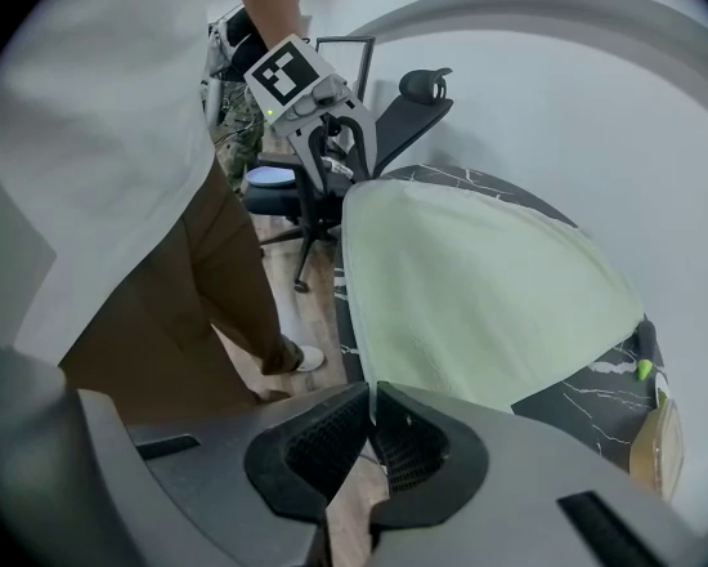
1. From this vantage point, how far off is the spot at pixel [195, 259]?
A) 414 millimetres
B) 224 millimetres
B)
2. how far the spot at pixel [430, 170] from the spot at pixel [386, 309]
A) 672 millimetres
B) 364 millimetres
B)
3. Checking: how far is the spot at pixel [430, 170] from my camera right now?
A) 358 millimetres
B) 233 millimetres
A)
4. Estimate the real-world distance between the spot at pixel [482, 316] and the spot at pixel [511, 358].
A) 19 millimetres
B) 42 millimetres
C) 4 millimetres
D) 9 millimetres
B)
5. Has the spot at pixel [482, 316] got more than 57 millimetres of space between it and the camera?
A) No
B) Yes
B)
